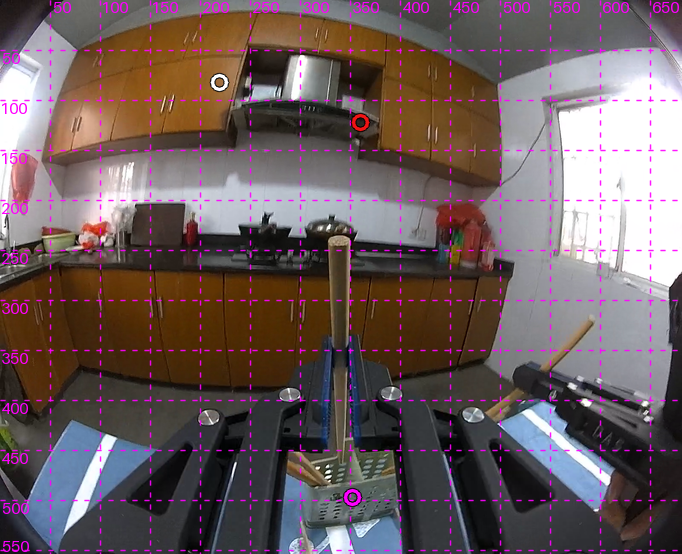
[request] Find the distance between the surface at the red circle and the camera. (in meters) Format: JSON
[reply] {"estimate_m": 1.36}
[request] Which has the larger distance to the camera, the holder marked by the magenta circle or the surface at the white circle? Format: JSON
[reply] {"estimate": "surface at the white circle"}
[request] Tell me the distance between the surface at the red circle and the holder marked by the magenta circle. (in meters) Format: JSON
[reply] {"estimate_m": 1.63}
